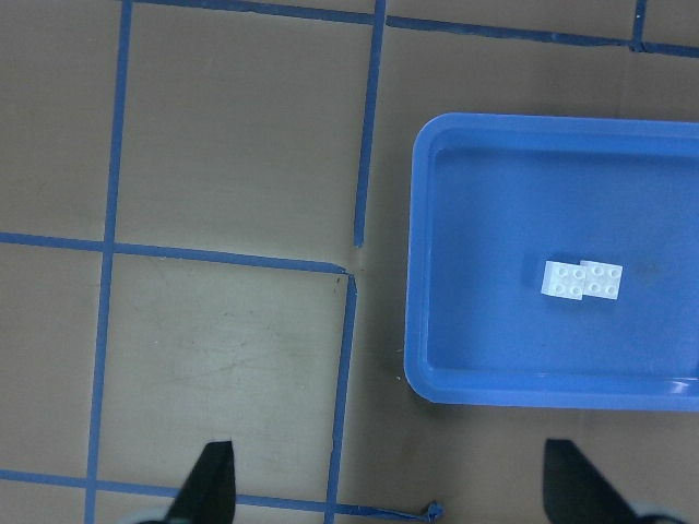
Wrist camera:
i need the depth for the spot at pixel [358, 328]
498 millimetres.
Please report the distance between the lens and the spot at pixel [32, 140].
491 millimetres.
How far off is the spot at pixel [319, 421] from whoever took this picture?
503 millimetres.
